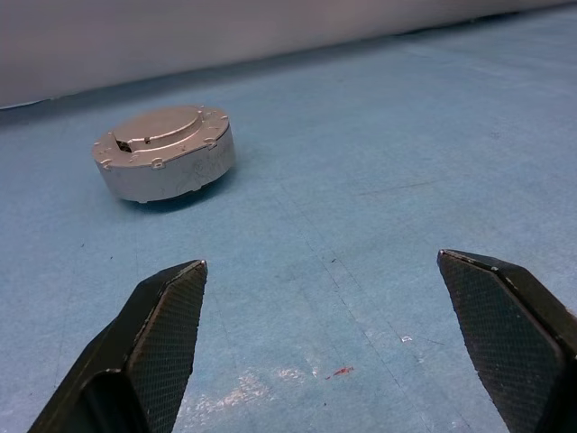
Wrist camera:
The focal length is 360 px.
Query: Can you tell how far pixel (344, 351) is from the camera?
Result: 147 mm
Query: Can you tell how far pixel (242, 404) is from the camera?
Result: 133 mm
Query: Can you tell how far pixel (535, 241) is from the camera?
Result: 187 mm
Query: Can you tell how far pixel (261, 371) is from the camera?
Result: 143 mm
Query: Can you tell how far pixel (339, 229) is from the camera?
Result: 205 mm
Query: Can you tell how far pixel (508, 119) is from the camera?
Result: 300 mm
